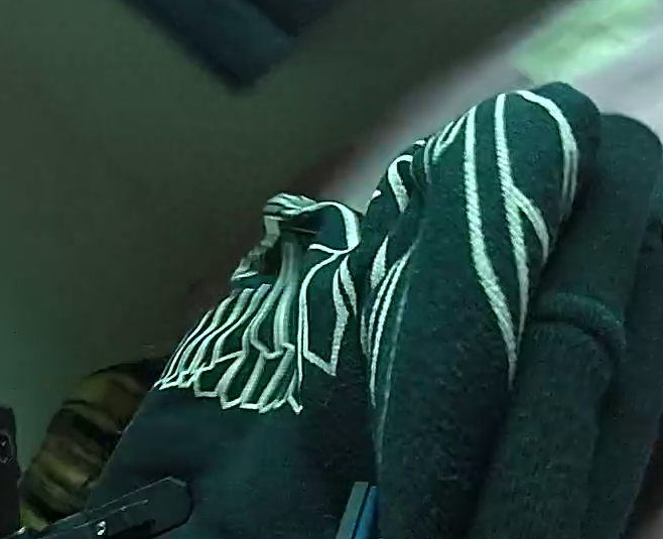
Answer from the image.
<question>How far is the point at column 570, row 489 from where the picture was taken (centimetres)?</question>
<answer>about 7.3 cm</answer>
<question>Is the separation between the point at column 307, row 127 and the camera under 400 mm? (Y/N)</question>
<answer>N</answer>
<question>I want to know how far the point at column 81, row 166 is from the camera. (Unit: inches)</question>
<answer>about 43.9 in</answer>
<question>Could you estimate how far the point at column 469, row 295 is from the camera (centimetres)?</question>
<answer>about 8.4 cm</answer>
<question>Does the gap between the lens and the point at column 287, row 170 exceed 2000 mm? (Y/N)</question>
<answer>N</answer>
